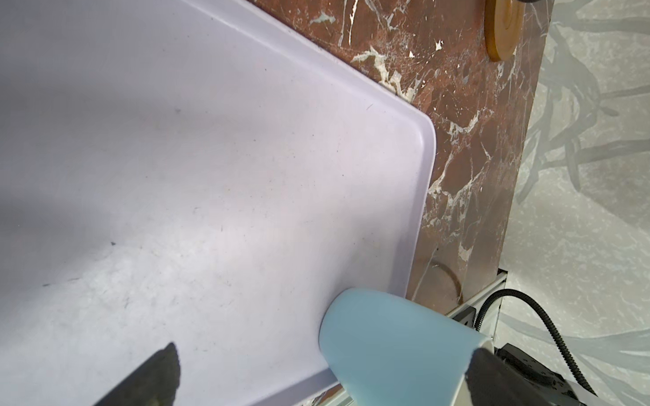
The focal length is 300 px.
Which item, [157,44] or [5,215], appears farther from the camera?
[157,44]

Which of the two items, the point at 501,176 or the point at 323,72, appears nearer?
the point at 323,72

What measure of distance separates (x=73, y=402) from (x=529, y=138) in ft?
2.548

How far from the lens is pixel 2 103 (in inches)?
3.78

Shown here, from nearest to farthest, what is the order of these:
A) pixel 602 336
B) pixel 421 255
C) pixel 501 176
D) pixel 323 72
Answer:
pixel 323 72 → pixel 421 255 → pixel 501 176 → pixel 602 336

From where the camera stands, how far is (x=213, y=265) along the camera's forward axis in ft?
0.532

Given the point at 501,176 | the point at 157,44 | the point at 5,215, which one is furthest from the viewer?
the point at 501,176

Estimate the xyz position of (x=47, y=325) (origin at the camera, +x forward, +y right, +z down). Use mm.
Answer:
(116, -108, 44)

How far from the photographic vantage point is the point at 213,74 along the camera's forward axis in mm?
141

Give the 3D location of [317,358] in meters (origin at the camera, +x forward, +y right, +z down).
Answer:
(0.242, -0.006, 0.115)

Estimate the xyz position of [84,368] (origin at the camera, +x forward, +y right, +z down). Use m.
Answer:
(0.129, -0.103, 0.066)

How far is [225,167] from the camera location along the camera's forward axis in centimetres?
15.5

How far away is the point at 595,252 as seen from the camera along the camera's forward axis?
57.7 centimetres

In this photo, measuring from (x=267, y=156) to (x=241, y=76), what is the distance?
4.2cm

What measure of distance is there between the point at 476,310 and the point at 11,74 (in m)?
0.637

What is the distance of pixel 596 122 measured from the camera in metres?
0.569

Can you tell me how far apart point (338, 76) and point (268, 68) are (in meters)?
0.052

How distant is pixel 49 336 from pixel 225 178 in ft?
0.301

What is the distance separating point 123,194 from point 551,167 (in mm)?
741

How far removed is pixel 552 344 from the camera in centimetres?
62.9

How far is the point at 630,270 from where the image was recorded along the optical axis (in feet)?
1.788

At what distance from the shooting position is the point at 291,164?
7.32 inches

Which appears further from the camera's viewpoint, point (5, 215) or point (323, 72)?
point (323, 72)
